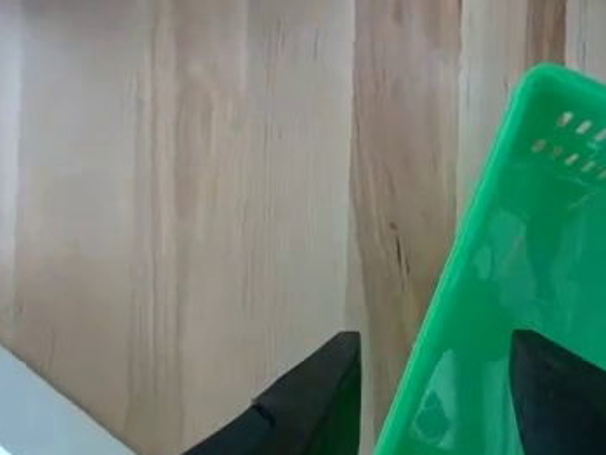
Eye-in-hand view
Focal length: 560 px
sensor-to-spot at pixel (367, 21) distance - 23.3 cm
the spot at pixel (386, 242)-the spot at pixel (584, 155) closer to camera - the spot at pixel (584, 155)
depth reading for the spot at pixel (87, 379) - 23.9 cm
the spot at pixel (547, 184) observed depth - 21.5 cm
distance camera to the spot at pixel (171, 169) - 23.9 cm
Euclidean distance the spot at pixel (547, 184) to the spot at pixel (481, 322) - 6.1 cm
